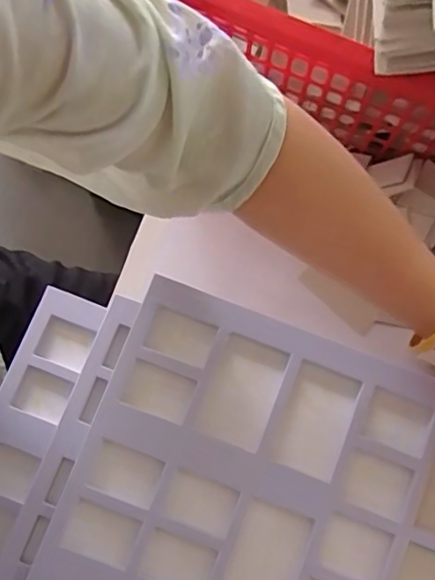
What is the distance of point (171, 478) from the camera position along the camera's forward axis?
1.314 ft

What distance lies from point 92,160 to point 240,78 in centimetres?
9.3

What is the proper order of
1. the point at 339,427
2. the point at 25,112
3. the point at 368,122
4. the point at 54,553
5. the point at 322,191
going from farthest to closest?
the point at 368,122 → the point at 339,427 → the point at 54,553 → the point at 322,191 → the point at 25,112

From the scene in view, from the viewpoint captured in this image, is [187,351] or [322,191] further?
[187,351]

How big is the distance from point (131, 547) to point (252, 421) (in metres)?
0.14

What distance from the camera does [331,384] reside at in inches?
17.23

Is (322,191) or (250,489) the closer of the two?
(322,191)

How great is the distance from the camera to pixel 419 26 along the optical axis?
39.2cm

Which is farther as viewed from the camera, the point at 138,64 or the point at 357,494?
the point at 357,494

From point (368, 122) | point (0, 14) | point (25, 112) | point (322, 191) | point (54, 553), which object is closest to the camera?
point (0, 14)

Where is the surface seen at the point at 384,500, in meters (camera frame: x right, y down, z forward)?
(0.138, 0.173, 0.401)

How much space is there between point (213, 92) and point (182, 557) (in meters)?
0.32

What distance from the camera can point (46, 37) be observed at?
0.25 metres

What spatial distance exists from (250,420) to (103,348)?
0.14 m

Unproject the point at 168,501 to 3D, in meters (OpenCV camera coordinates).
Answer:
(-0.039, 0.171, 0.394)

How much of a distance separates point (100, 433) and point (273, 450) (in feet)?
0.47

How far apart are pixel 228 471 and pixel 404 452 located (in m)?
0.15

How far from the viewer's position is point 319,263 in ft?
1.22

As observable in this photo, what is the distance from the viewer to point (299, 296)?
536 mm

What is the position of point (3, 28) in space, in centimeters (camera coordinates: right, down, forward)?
(-8.8, -10.3, 24.1)

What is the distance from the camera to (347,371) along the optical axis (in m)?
0.44

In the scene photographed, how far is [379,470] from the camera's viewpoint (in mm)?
411

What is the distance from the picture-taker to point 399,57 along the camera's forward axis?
418 mm
